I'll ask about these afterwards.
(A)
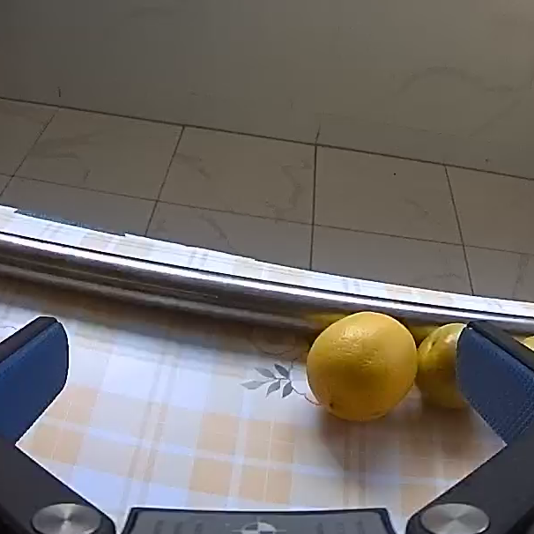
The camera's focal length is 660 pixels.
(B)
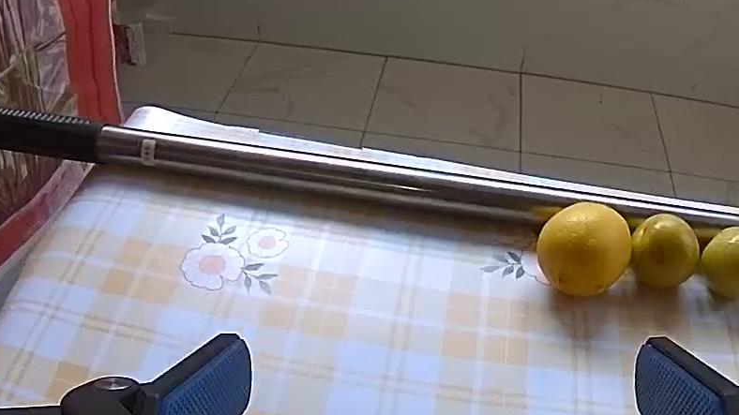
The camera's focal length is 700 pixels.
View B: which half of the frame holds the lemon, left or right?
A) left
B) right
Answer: B)
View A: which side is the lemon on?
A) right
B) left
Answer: A)
